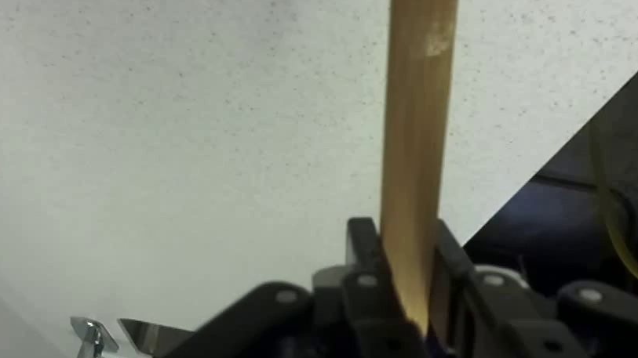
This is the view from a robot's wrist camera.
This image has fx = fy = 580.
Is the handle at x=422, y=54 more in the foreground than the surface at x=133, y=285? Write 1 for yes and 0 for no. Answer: 1
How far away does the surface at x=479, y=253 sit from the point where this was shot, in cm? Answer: It's 210.9 cm away.
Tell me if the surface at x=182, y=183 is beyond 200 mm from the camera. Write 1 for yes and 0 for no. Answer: 1
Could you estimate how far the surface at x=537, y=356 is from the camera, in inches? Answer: Roughly 3.8 in from the viewpoint.
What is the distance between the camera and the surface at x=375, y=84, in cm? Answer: The camera is 33.4 cm from the surface at x=375, y=84.
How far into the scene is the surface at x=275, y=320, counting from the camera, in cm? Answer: Maybe 11.1 cm.
